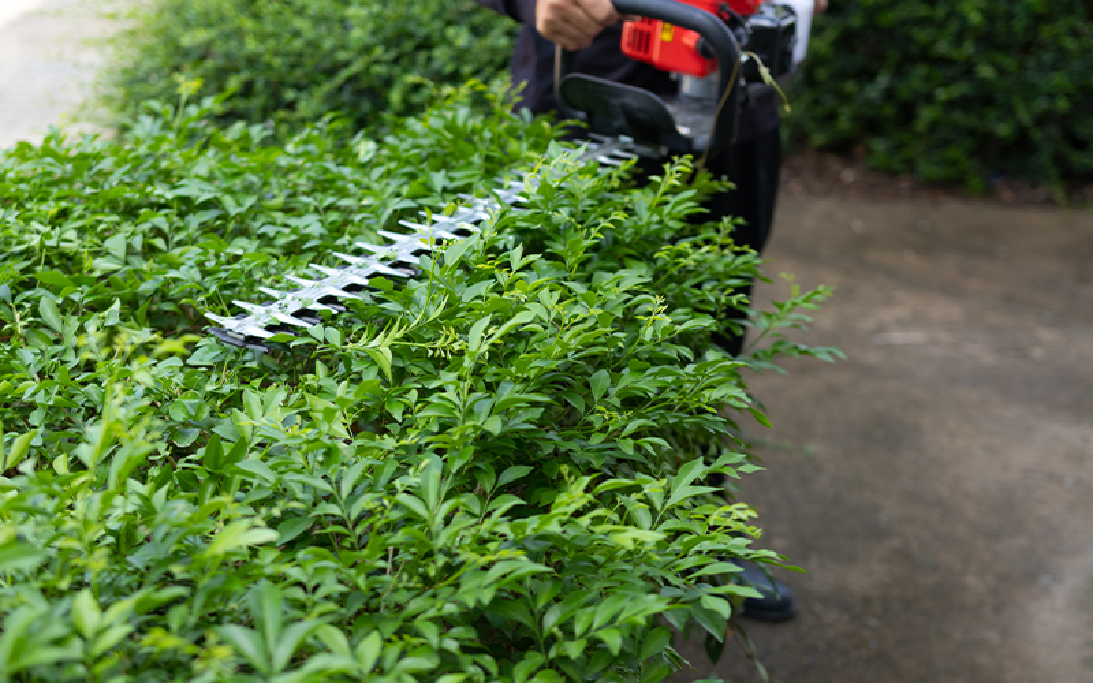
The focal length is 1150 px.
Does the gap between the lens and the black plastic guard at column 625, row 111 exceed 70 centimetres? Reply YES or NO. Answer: YES
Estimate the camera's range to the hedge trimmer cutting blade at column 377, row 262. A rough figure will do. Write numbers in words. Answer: One hundred thirty-four centimetres
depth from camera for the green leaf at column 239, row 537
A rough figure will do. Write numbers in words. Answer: Ninety-five centimetres
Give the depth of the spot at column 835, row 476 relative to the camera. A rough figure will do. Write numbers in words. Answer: Two hundred fifty-three centimetres
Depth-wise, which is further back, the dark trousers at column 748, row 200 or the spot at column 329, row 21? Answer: The spot at column 329, row 21
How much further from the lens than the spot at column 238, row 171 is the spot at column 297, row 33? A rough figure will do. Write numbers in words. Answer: One hundred twenty-nine centimetres
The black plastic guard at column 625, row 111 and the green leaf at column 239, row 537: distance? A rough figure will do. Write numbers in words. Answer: Ninety-nine centimetres
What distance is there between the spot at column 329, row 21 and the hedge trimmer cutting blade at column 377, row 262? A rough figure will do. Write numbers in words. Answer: One hundred seventy-one centimetres
